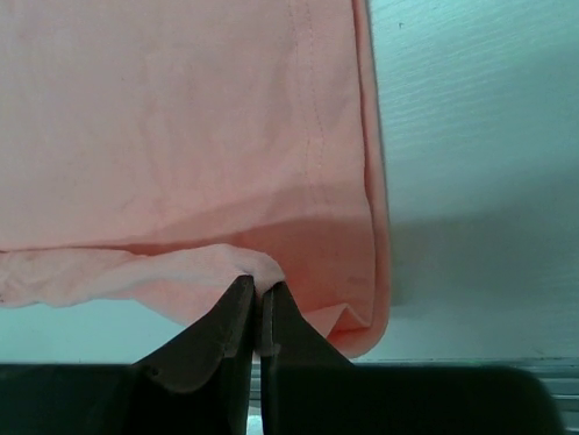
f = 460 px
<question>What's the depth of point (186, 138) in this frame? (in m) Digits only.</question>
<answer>0.212</answer>
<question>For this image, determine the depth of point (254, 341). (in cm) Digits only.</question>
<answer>12.5</answer>
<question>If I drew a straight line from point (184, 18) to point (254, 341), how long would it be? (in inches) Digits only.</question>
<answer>5.2</answer>
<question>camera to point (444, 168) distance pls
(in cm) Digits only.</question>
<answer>17.4</answer>
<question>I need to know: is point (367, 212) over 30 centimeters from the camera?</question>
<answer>No.</answer>
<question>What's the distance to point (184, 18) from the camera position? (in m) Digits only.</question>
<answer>0.184</answer>
